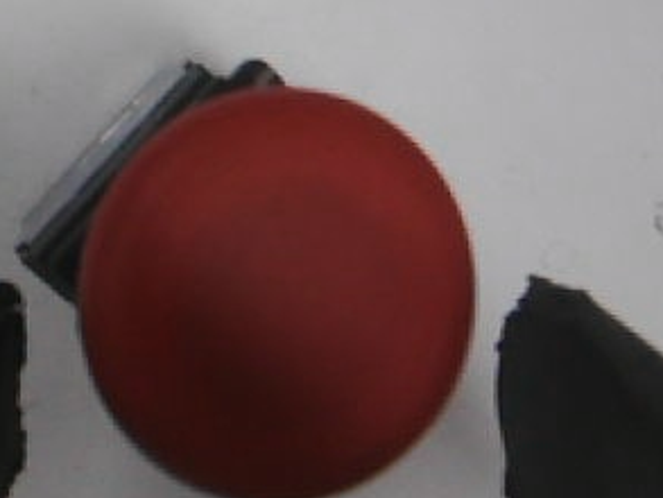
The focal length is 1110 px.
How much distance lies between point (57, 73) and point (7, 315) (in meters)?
0.06

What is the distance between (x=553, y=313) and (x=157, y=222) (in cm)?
4.2

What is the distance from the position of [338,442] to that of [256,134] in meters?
0.03

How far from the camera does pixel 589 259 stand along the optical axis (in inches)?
7.91

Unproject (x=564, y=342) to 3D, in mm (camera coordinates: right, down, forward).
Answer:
(23, 9, 112)

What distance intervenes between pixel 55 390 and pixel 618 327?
9.5cm

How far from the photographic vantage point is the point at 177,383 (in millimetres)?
102

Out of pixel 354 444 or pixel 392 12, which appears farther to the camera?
pixel 392 12

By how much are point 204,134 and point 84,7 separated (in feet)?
0.25

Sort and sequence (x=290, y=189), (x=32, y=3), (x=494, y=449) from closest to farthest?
1. (x=290, y=189)
2. (x=32, y=3)
3. (x=494, y=449)

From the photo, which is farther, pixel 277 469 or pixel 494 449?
pixel 494 449

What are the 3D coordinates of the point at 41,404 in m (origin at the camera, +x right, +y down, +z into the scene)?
(-0.045, 0.024, 0.174)

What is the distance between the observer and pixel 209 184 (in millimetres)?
102

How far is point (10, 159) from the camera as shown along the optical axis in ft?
0.55

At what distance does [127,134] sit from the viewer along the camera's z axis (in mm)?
168

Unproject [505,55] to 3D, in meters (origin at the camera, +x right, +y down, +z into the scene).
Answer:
(0.030, -0.033, 0.191)

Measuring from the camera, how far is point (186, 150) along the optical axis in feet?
0.34

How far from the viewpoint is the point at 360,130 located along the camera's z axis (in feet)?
0.35

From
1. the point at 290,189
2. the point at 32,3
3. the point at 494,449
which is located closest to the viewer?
the point at 290,189

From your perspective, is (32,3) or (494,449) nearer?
(32,3)

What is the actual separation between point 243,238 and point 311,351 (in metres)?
0.01

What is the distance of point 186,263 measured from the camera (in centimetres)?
10.1

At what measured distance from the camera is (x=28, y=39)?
16.6 centimetres
